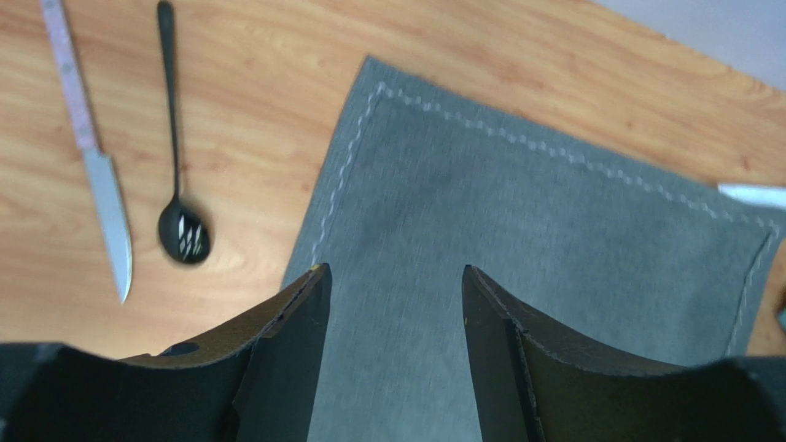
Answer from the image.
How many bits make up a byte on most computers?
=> Eight bits
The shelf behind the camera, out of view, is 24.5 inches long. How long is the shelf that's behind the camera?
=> The shelf is 24.5 inches long.
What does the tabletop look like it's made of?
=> Wood, or a wood-look surface
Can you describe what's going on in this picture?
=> Two dark gripper fingers hover over a grey-blue stitched cloth on a wooden-looking surface, with a knife and a black spoon lying to the left.
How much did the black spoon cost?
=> Can't tell from the photo
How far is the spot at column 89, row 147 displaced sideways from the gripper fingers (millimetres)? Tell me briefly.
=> Best guess: 238 mm left.
